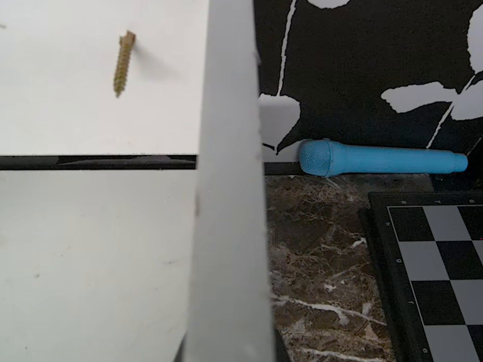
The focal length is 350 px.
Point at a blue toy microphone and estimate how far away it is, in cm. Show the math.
Pixel: (328, 158)
Edges: (298, 157), (466, 157)
Span in pixels = 466 - 298 = 168 px
Physical span ≈ 23.7 cm
Depth = focal length * physical span / span in pixels = 350 * 23.7 / 168 = 49.4 cm
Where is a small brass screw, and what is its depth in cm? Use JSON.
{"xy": [126, 40], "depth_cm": 11.9}
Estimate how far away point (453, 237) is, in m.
0.385
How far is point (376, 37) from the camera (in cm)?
36.4
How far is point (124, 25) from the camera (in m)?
0.120
